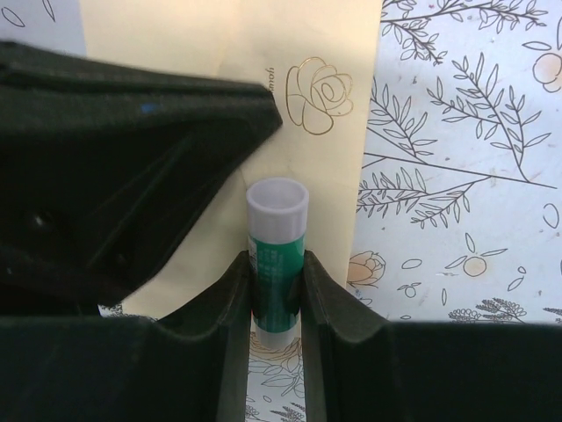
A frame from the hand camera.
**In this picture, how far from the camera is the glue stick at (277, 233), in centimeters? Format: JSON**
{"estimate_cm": 10.4}

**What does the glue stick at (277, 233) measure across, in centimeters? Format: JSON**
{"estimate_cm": 1.8}

